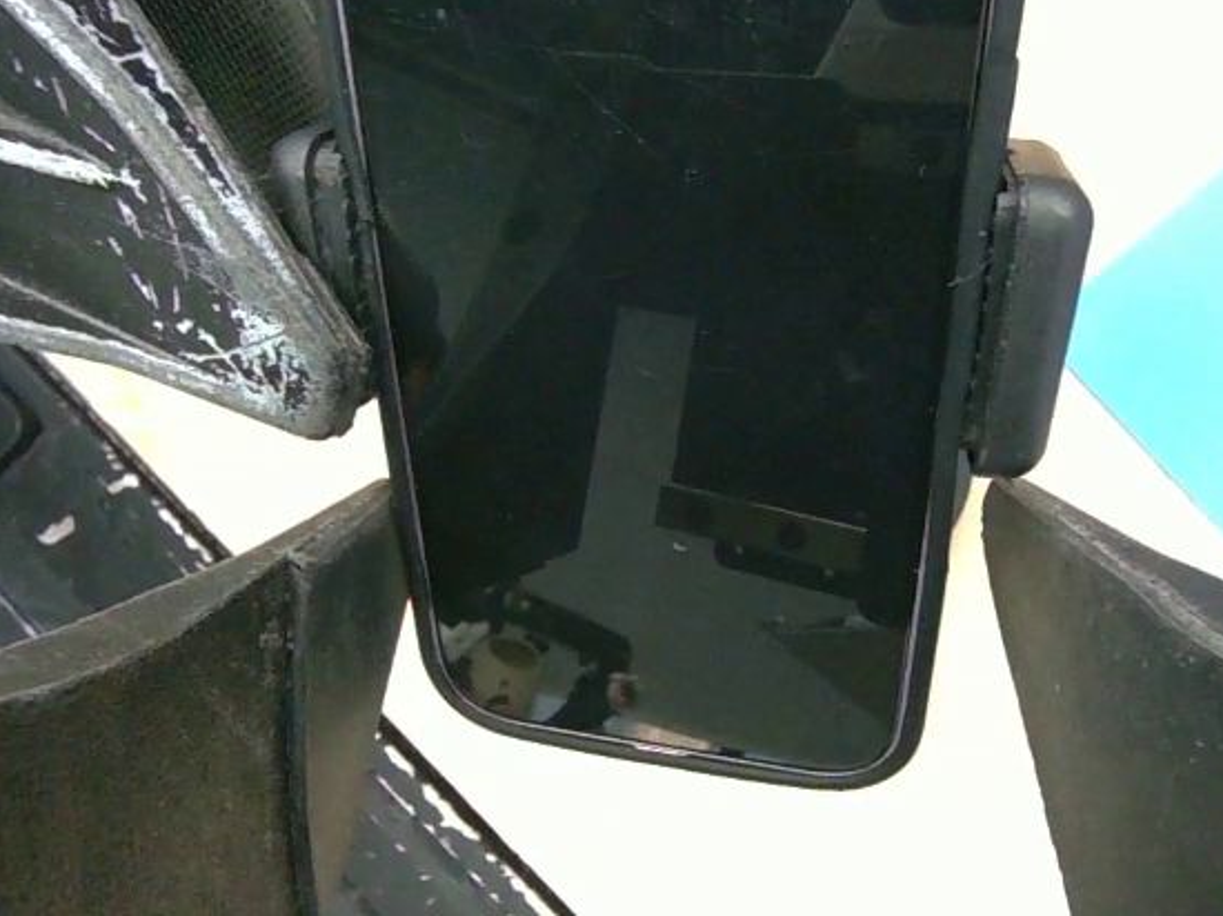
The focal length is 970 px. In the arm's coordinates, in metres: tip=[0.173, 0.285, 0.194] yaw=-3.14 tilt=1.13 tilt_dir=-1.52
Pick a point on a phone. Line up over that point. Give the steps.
Phone: pixel (674, 43)
Spot straight below the gripper: (699, 497)
Error right in the picture ≈ 0.004 m
Error up in the picture ≈ 0.036 m
Picture right, in the arm's axes = (cos(yaw), sin(yaw)) = (cos(-3.14), sin(-3.14)) = (-1.000, -0.002)
Picture up, in the arm's axes = (-sin(yaw), cos(yaw)) = (0.002, -1.000)
Move = error right × picture right + error up × picture up = 0.004 × (-1.000, -0.002) + 0.036 × (0.002, -1.000) = (-0.004, -0.036) m
New position = tip + move = (0.173, 0.285) + (-0.004, -0.036) = (0.169, 0.249) m
Distance to move = √((-0.004)² + (-0.036)²) = 0.036 m
Lined up already (within 0.02 m)? 0.036 ≥ 0.02, so no
